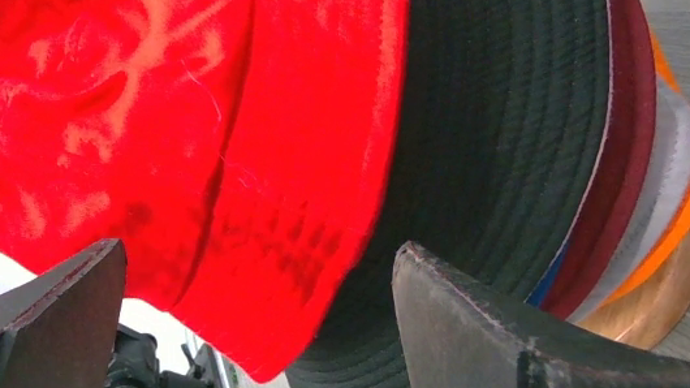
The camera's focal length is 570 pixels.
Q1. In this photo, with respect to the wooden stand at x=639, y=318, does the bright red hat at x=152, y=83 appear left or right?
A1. left

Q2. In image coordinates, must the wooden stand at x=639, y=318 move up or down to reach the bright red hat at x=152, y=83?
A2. up

